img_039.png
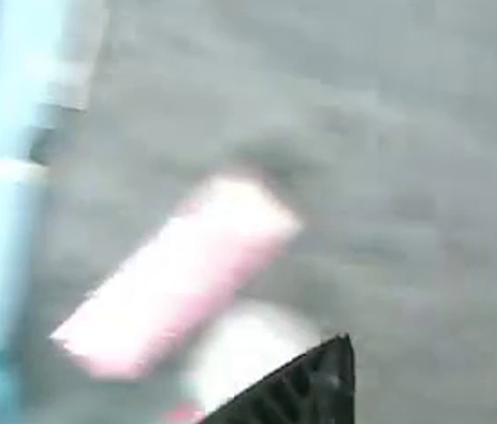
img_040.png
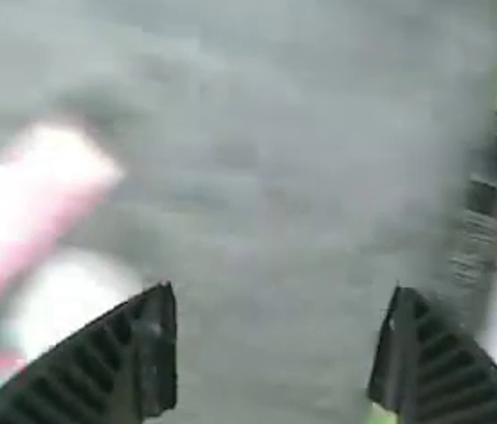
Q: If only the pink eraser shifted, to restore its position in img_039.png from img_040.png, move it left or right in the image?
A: right
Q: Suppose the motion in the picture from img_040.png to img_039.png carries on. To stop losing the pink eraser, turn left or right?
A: right
